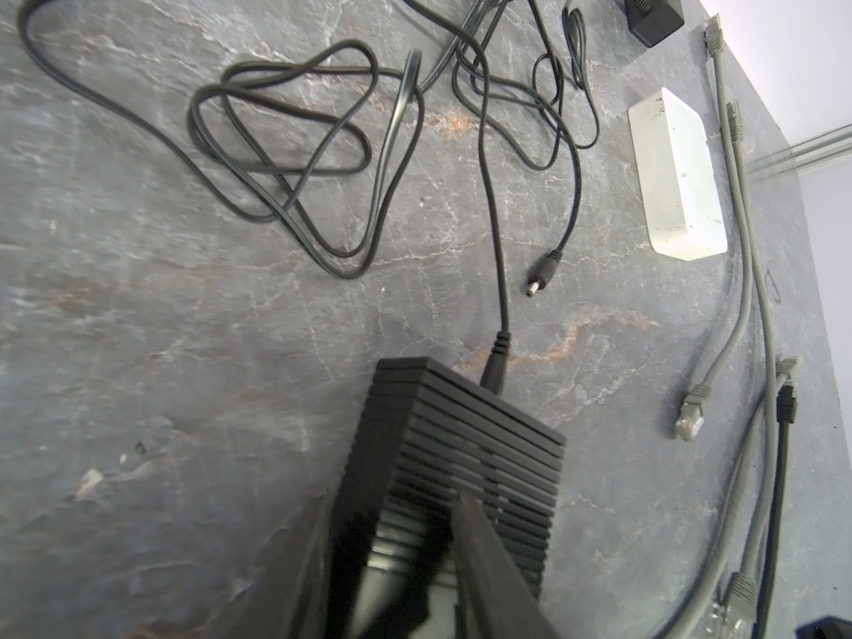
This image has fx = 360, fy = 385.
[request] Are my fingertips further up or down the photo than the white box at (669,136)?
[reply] Down.
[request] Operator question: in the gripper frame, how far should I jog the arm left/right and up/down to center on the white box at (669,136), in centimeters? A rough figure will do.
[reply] Right: 19 cm and up: 8 cm.
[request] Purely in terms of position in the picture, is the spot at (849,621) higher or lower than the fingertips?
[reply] Lower.
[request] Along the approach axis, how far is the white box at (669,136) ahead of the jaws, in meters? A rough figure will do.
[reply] About 0.20 m.
